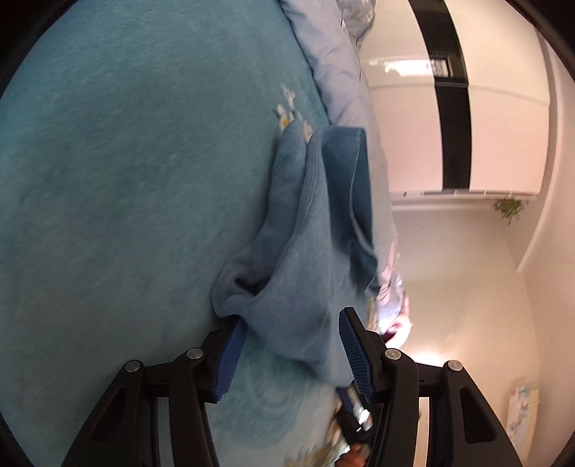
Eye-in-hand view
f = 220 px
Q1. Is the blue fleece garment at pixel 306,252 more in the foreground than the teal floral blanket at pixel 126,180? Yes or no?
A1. No.

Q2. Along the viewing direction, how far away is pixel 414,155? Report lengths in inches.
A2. Around 57.1 inches.

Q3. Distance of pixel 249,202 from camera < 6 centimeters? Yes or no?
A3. No.

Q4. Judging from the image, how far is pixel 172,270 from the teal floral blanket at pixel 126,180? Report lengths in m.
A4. Around 0.043 meters.

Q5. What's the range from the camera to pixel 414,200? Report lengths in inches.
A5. Around 123.4 inches.

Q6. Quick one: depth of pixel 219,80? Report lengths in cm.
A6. Around 10.6 centimeters.

